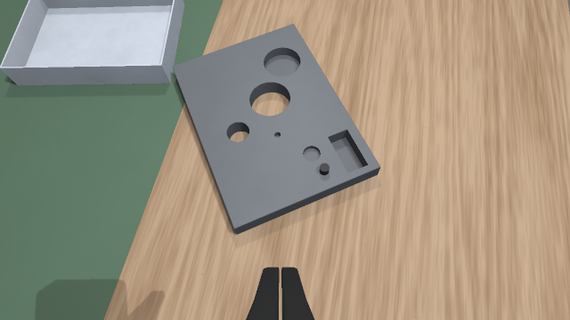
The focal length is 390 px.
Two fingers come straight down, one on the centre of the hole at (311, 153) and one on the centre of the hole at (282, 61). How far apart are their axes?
12.0 cm
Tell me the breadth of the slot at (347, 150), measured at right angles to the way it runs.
2.2 cm
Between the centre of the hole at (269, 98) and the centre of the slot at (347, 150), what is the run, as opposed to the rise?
10.1 cm
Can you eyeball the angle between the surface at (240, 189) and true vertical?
90 deg
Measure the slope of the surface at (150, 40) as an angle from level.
0 deg
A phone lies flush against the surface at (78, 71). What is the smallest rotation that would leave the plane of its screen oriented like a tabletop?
89 deg
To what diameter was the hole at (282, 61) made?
4.1 cm
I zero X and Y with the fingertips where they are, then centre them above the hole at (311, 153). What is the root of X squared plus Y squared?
15.8 cm
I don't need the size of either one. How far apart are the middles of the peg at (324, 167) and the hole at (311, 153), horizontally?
2.2 cm
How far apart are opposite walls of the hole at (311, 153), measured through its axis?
1.7 cm
